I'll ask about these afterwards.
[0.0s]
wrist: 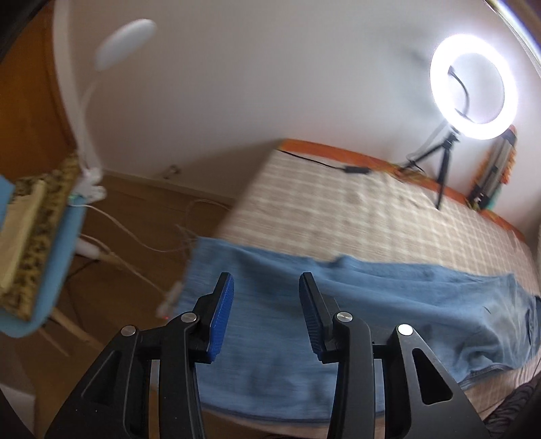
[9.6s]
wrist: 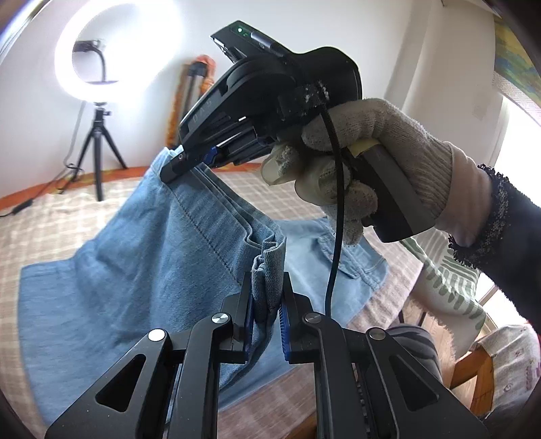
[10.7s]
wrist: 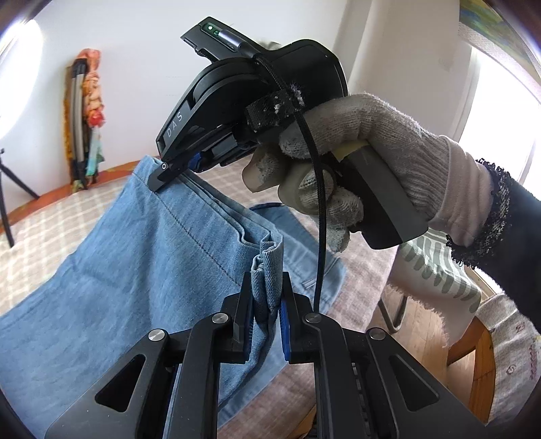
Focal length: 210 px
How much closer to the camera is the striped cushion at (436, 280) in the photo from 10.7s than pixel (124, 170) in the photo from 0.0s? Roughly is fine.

54 cm.

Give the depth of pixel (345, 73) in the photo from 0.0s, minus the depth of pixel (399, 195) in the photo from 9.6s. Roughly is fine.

27 cm.

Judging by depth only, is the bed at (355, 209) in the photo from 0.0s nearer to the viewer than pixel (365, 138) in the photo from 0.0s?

Yes.

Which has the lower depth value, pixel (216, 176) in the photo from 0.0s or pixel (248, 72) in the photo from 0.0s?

Pixel (248, 72) in the photo from 0.0s.

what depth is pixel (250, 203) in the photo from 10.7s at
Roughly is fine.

42 cm.

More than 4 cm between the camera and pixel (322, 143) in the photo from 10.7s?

Yes.

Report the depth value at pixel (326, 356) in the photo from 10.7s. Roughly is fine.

5 cm.

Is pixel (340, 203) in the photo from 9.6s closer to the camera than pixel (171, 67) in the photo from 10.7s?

Yes.

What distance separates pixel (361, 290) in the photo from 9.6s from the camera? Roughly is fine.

31 cm.

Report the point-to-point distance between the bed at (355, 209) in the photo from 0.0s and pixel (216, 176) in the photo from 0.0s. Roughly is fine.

56 cm.

